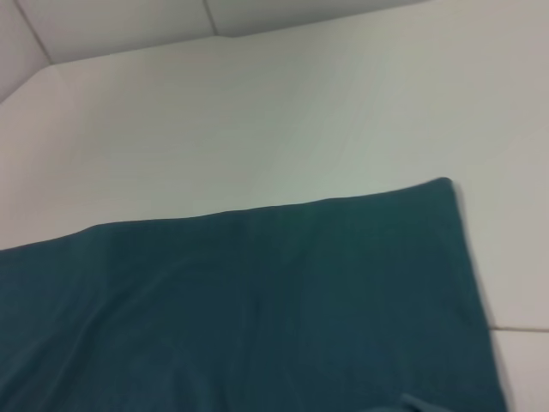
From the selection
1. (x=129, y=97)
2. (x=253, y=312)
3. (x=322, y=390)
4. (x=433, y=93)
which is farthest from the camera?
(x=129, y=97)

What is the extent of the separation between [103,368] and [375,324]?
8.15 inches

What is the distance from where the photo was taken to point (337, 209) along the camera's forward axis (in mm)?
460

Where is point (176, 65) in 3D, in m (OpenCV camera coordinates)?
(-0.164, -0.225, 0.830)

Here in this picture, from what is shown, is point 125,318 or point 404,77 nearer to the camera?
point 125,318

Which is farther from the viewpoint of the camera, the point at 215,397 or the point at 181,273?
the point at 181,273

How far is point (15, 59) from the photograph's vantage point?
946 millimetres

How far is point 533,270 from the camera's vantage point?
0.36 m

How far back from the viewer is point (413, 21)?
69.7cm

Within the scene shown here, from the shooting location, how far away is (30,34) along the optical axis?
3.143ft

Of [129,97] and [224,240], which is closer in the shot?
[224,240]

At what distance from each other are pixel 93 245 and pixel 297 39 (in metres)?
0.43

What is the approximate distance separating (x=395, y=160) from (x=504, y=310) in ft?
0.63

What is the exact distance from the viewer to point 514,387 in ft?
0.98

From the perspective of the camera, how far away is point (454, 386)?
1.016ft

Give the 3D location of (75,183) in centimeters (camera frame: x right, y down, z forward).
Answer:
(-24.9, -2.9, 63.9)

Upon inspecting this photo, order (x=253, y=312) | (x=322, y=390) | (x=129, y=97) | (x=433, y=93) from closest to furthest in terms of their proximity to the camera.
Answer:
(x=322, y=390)
(x=253, y=312)
(x=433, y=93)
(x=129, y=97)

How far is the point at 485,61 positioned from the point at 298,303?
36.5 cm

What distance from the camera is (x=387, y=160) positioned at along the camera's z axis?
494 millimetres

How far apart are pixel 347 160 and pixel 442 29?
10.57 inches

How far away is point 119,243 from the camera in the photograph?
1.686ft

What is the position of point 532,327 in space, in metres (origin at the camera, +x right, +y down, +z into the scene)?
(0.157, 0.075, 0.325)

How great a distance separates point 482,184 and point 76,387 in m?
0.36
